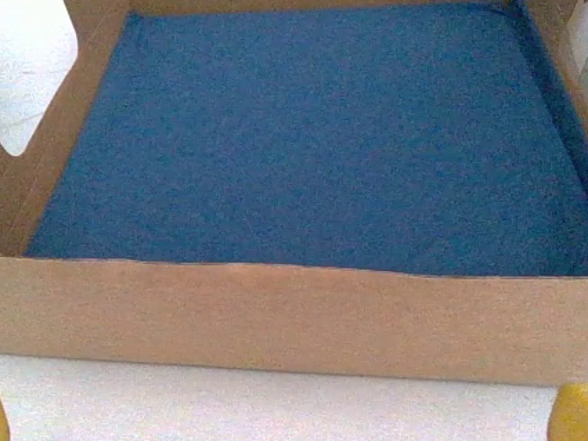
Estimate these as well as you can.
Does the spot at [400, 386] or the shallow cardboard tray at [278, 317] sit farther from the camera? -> spot at [400, 386]
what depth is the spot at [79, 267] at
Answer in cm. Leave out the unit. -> 12.5
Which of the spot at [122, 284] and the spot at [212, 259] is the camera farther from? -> spot at [212, 259]
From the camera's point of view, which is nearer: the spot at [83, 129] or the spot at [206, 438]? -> spot at [206, 438]
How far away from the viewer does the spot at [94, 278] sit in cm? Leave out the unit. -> 12.9
